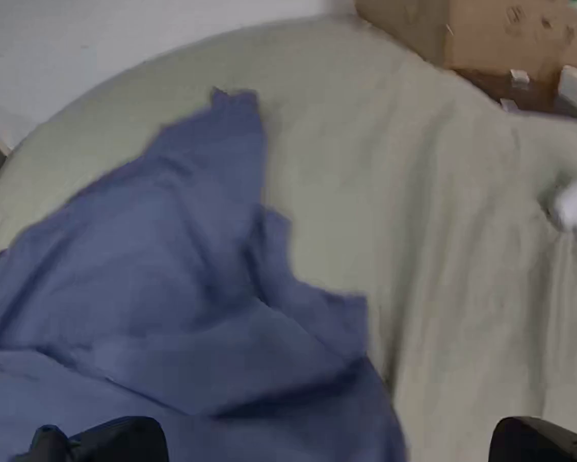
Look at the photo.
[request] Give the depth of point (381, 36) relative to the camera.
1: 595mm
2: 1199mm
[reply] 1
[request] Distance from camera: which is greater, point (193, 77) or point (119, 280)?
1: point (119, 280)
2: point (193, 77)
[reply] 2
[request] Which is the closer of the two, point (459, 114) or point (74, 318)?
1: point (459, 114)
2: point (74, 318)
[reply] 2
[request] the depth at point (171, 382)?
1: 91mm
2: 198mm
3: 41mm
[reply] 2
